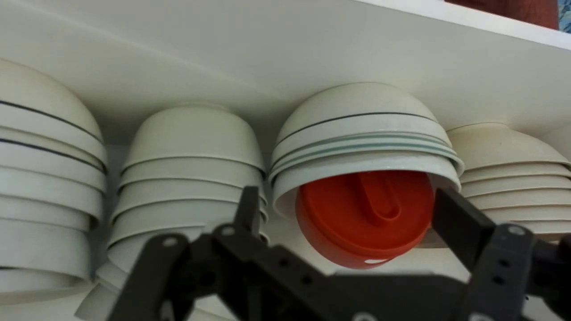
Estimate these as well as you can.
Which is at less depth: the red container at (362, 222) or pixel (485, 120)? It's the red container at (362, 222).
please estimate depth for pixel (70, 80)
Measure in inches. Around 10.5 inches.
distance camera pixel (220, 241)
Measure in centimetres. Roughly 10.9 centimetres from the viewpoint.
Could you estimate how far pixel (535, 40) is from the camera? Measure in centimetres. 26.0 centimetres.
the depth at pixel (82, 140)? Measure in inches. Its depth is about 10.1 inches.
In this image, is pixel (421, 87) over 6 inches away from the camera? yes
